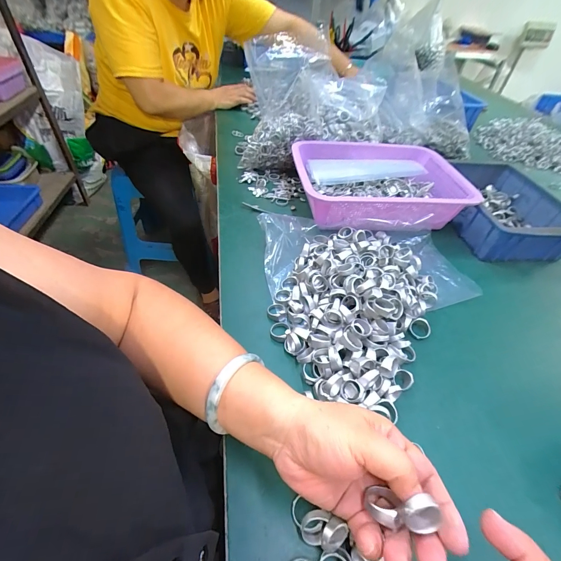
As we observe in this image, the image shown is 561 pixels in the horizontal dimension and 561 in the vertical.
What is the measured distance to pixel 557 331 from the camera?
40.2 centimetres

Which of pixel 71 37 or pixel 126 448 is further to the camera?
pixel 71 37

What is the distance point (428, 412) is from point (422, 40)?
1.784 meters

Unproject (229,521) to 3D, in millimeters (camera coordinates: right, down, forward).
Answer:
(-41, 195, 238)

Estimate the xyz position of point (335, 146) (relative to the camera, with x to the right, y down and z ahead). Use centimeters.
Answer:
(11.2, -27.2, 59.8)

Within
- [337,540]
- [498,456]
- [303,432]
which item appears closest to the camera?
[303,432]

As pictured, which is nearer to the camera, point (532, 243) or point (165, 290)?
point (165, 290)

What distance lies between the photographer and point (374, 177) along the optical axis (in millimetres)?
570

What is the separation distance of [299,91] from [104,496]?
2.846ft

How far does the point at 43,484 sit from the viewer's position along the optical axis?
0.126m

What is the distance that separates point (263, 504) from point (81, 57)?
109.14 inches

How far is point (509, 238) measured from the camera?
459 mm

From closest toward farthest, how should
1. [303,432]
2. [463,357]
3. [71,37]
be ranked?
[303,432] → [463,357] → [71,37]

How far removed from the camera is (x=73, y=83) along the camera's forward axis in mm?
1361

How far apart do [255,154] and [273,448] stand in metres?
0.571

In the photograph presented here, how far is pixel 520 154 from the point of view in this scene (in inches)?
31.37

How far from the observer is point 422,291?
16.39 inches

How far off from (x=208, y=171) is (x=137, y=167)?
26.5cm

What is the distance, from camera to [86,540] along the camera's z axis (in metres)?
0.131

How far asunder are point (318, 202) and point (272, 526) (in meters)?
0.393

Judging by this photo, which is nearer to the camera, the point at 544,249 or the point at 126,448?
the point at 126,448

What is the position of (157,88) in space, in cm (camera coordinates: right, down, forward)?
(-30.3, -47.2, 72.2)

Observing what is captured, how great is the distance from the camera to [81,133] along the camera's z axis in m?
1.499
